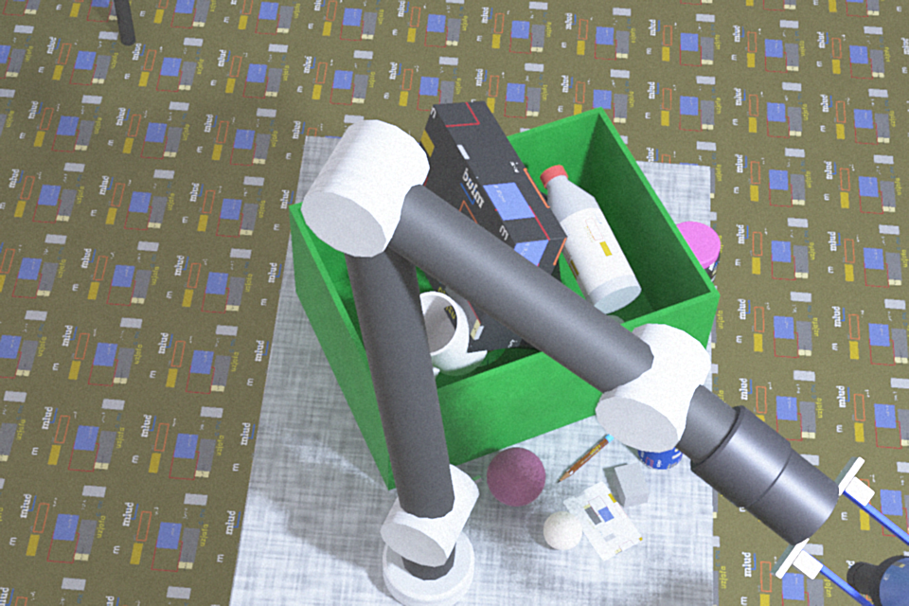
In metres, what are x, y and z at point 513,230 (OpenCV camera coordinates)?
(0.062, -0.076, 1.854)

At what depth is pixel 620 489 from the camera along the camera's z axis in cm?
200.8

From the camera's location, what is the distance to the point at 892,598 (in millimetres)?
1546

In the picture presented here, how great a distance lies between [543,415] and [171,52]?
5.176 ft

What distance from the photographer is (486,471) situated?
6.680 ft

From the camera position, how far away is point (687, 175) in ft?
7.527

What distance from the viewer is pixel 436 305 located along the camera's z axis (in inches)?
78.15

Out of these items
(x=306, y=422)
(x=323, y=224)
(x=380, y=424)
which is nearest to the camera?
(x=323, y=224)

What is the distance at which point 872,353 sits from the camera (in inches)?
117.80

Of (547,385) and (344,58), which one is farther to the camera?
(344,58)

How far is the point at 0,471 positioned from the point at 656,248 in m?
1.249

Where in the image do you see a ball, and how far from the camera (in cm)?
(562,530), 194.9 cm

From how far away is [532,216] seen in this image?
1878 millimetres

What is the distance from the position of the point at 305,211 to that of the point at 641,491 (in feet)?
2.338

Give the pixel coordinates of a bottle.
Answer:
(590, 244)

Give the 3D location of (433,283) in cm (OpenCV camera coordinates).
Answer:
(-2.4, -2.2, 201.2)

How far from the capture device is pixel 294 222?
6.679 ft

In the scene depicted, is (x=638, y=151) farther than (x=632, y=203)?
Yes

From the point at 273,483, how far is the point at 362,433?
11.9 cm
